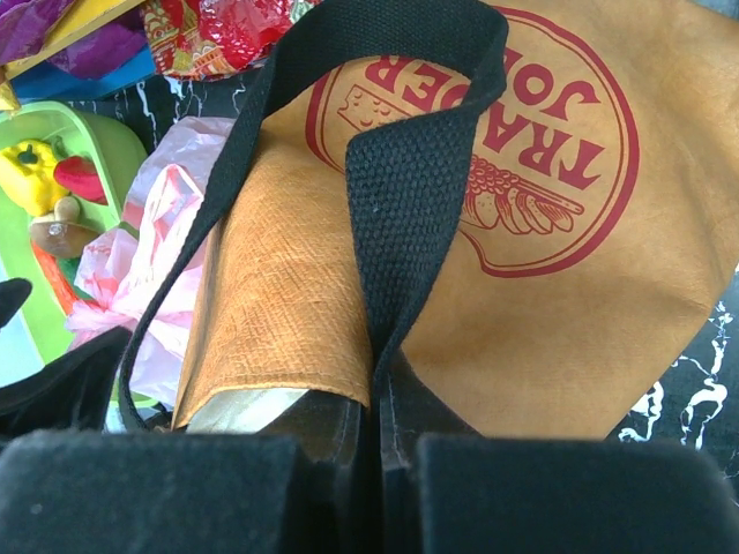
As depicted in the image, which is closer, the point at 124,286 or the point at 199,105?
the point at 124,286

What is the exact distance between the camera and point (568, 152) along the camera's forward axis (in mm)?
221

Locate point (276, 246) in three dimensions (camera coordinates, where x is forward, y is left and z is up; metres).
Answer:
(0.130, 0.024, 0.008)

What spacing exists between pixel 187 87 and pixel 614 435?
0.520 meters

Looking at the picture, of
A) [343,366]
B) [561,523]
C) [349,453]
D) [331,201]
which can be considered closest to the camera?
[561,523]

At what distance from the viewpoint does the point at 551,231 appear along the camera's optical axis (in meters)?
0.213

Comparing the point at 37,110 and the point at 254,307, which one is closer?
the point at 254,307

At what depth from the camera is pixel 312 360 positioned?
0.342ft

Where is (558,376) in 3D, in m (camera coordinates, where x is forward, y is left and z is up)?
(0.196, -0.075, -0.039)

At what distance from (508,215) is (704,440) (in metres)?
0.291

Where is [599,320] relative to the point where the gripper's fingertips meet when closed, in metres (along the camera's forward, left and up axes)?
(0.061, -0.097, 0.002)

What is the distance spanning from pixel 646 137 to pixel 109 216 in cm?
62.2

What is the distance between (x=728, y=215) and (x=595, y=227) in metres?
0.107

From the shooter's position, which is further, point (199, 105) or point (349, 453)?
point (199, 105)

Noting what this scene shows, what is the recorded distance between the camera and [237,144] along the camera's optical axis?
160 mm

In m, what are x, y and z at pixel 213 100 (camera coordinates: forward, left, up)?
(0.509, 0.158, 0.178)

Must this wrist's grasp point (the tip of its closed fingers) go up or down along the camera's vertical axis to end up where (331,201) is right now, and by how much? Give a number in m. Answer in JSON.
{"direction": "up", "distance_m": 0.041}

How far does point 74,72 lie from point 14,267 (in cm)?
30.7

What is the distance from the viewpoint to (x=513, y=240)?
8.25 inches

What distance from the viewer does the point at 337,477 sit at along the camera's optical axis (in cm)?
4.4

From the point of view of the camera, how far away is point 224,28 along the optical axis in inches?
16.12

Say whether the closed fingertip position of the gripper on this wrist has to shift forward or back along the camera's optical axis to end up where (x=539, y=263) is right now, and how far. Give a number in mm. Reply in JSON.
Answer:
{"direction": "forward", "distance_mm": 60}

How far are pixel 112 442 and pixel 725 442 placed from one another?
446 mm

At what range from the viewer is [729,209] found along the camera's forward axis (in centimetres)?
26.6

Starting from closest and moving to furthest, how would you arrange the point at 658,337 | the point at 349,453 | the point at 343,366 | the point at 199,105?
1. the point at 349,453
2. the point at 343,366
3. the point at 658,337
4. the point at 199,105

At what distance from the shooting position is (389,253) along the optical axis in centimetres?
11.4

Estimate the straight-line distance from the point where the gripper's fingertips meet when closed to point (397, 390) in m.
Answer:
0.050
